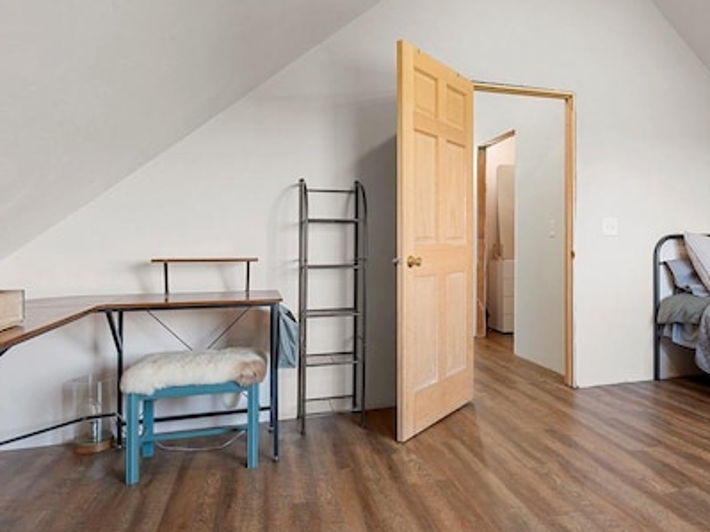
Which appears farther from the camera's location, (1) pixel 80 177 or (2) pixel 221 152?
(2) pixel 221 152

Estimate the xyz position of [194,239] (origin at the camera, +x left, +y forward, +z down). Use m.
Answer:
(0.84, 2.99, -0.15)

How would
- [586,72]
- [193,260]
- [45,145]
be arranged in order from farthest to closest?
[586,72] → [193,260] → [45,145]

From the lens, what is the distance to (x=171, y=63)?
2062 millimetres

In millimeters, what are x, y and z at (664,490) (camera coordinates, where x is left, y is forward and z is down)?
(-1251, 1996, 908)

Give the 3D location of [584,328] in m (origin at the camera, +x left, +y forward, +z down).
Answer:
(-1.59, 3.47, 0.43)

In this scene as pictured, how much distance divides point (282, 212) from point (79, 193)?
3.13 ft

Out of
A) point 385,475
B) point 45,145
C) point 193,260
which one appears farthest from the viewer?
point 193,260

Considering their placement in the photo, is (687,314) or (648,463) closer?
(648,463)

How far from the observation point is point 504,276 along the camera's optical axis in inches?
229

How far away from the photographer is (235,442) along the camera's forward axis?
2836 millimetres

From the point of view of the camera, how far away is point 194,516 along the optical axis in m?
2.06

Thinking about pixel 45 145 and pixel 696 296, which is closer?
pixel 45 145

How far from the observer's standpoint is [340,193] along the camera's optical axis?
10.3ft

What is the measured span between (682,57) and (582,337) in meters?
2.21

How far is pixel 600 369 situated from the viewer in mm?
3491

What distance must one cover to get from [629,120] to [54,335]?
3.72 metres

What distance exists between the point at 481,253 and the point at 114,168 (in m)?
4.30

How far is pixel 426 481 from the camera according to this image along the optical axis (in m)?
2.23

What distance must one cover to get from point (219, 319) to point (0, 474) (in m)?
1.10

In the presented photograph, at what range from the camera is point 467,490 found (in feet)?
6.97

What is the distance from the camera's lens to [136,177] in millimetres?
2930

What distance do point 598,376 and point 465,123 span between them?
197 centimetres
